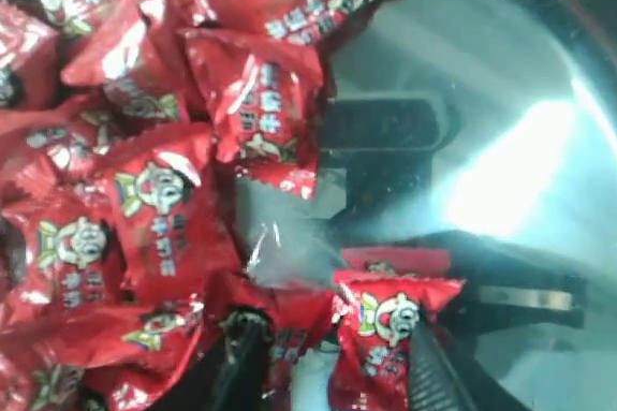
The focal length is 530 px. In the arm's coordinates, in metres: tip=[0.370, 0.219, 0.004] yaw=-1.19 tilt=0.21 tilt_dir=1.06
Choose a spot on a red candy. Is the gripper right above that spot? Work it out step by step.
Red candy: pixel (27, 40)
Spot straight below the gripper: (339, 359)
Offset right in the picture ≈ -0.063 m
Offset up in the picture ≈ 0.067 m
Picture right, in the arm's axes = (cos(yaw), sin(yaw)) = (cos(-1.19), sin(-1.19)) = (0.372, -0.928)
Picture up, in the arm's axes = (-sin(yaw), cos(yaw)) = (0.928, 0.372)
Move = offset right * picture right + offset up * picture up = -0.063 * (0.372, -0.928) + 0.067 * (0.928, 0.372) = (0.039, 0.083) m
New position = tip + move = (0.370, 0.219) + (0.039, 0.083) = (0.409, 0.302) m
Length of the move = sqrt(0.039^2 + 0.083^2) = 0.092 m
Lined up (within 0.02 m)? 0.092 >= 0.02, so no
